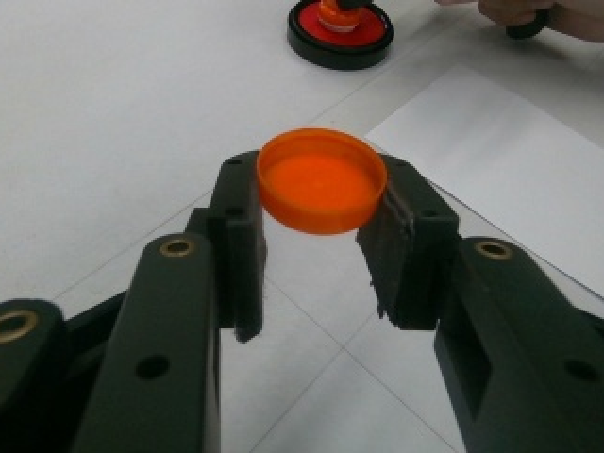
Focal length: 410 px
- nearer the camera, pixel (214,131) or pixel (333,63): Pixel (214,131)
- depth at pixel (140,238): 6.8 inches
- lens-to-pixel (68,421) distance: 2.4 inches
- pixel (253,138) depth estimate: 8.5 inches
